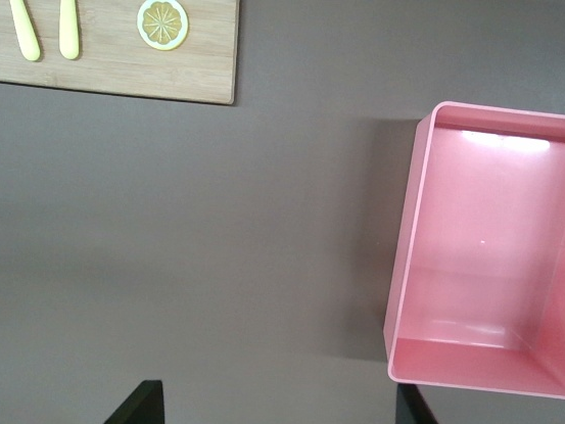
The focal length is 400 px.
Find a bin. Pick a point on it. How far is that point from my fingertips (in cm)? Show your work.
Where the fingertips would meet: pixel (284, 390), depth ~ 16.4 cm
Bin: pixel (405, 254), depth ~ 46.5 cm
Forward = object depth - fingertip depth = 46.5 - 16.4 = 30.1 cm
Right of the fingertips ~ 12.2 cm
Down from the fingertips ~ -5.0 cm
Straight-line distance = sqrt(forward**2 + right**2 + down**2) = sqrt(30.1**2 + 12.2**2 + (-5.0)**2) = 32.9 cm
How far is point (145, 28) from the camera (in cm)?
46.4
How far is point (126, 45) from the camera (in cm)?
47.1
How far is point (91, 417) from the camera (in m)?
0.610
